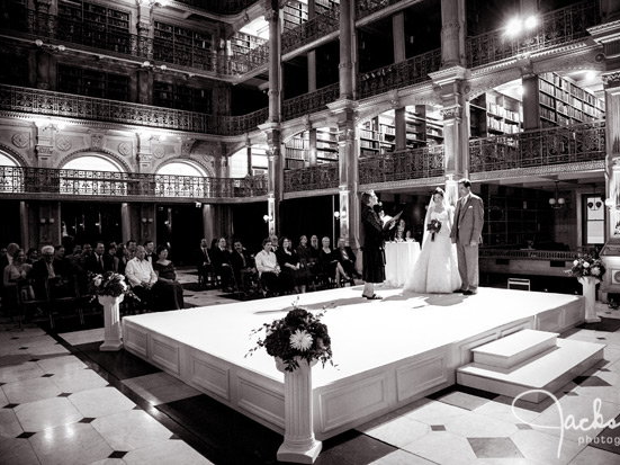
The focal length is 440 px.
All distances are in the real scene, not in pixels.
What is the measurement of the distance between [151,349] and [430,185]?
813cm

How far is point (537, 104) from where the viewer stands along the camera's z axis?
944cm

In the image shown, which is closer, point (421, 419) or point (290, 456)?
point (290, 456)

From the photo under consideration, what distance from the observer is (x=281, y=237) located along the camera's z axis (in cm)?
1568

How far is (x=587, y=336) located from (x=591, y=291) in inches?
42.5

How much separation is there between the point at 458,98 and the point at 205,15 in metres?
11.9

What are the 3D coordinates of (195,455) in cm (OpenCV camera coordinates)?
(-74, 143, 287)

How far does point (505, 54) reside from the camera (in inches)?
382

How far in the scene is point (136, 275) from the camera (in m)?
7.11

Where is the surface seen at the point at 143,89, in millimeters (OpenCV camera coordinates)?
(-6348, -5456, 17102)

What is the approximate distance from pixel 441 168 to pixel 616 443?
8681mm

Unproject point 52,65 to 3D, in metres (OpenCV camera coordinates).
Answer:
(-8.77, -5.68, 15.36)

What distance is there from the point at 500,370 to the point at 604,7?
750cm

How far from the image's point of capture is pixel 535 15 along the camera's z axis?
9.21 meters

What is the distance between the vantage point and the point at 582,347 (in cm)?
453

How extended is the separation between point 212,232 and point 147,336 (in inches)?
542

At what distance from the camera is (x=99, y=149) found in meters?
16.3

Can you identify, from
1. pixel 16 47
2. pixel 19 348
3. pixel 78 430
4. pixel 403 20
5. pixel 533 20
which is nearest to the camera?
pixel 78 430

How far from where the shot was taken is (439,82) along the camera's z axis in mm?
10476

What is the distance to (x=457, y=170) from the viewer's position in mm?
10200

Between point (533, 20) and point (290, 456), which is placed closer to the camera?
point (290, 456)

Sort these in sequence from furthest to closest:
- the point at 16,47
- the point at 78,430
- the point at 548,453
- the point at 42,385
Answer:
the point at 16,47 > the point at 42,385 > the point at 78,430 > the point at 548,453

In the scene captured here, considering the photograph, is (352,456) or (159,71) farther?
(159,71)
